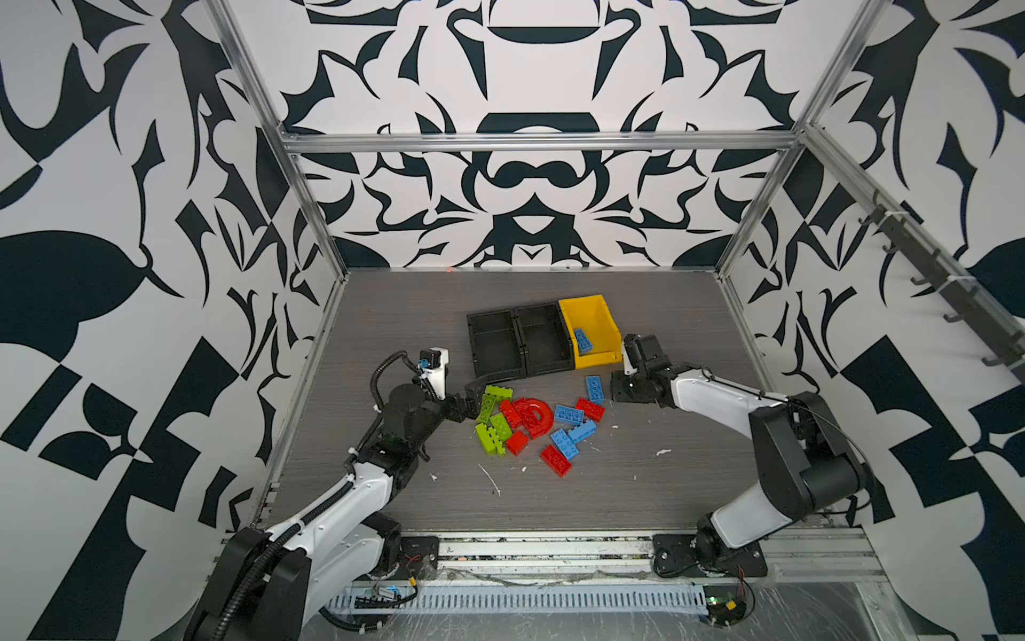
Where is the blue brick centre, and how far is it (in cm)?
(562, 414), 93.0 cm
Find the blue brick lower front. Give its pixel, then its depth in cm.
(561, 438), 89.2 cm
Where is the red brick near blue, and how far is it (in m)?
(591, 409), 0.936 m
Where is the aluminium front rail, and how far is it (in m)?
(793, 556), 0.772 m
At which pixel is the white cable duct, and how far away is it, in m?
(475, 597), 0.719 m
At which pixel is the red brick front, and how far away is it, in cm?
(551, 455), 87.0 cm
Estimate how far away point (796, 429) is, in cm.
51.8
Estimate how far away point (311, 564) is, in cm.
43.3
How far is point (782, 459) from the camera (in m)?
0.46
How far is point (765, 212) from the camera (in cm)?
109.2
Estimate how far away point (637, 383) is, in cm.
80.0
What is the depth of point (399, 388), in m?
0.66
